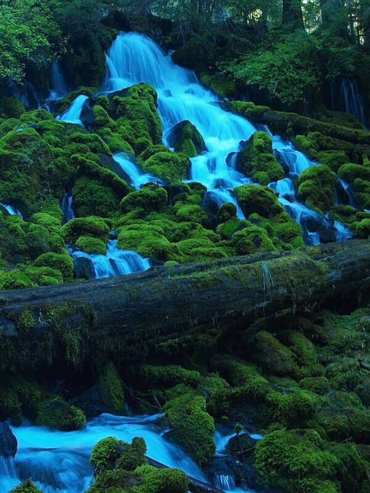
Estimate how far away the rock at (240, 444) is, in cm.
469.5
